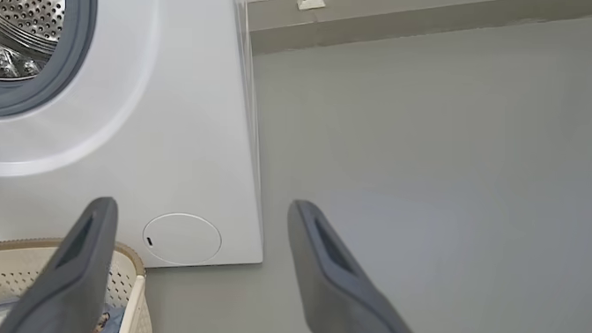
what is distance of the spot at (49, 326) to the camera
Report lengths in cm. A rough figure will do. ~6 centimetres
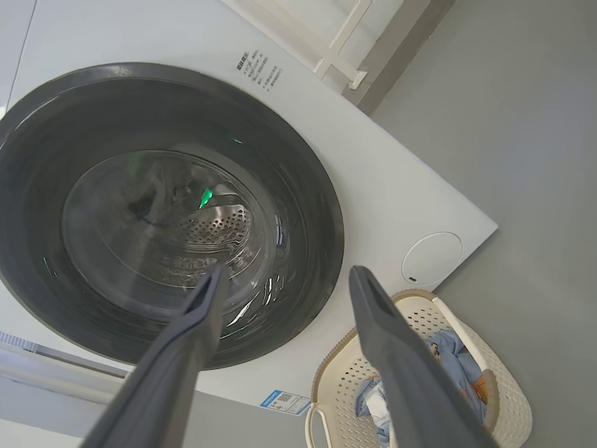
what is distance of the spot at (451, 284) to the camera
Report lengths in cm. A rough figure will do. ~56 centimetres
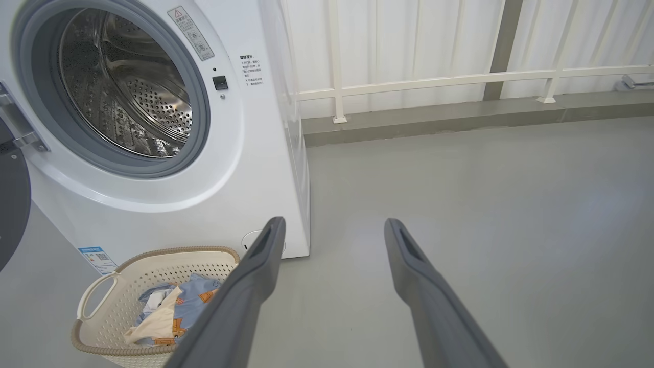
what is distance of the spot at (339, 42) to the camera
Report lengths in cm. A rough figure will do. ~117 centimetres
